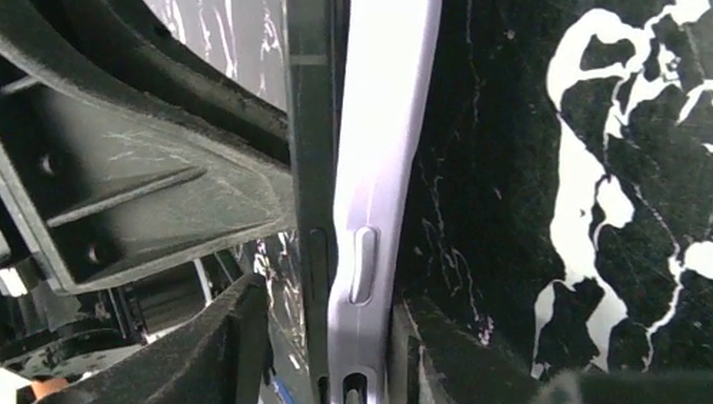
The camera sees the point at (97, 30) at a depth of 19.4 centimetres.
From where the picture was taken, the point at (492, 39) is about 11.9 centimetres away.
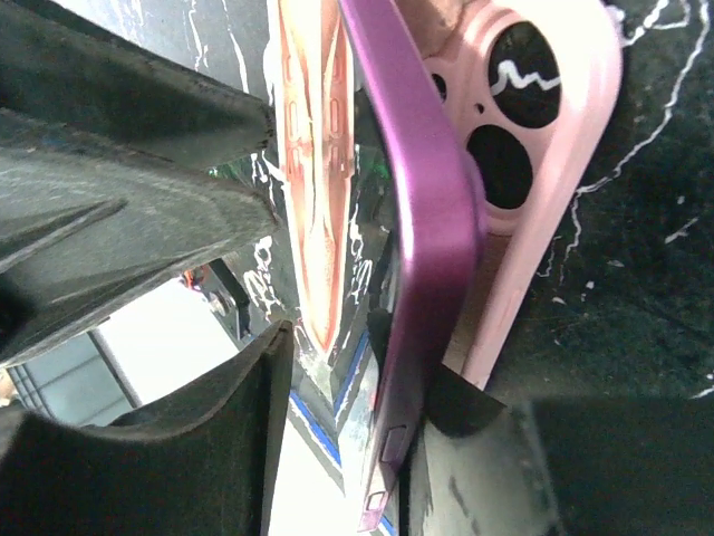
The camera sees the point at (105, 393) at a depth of 210.2 centimetres.
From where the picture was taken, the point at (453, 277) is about 6.4 centimetres away.
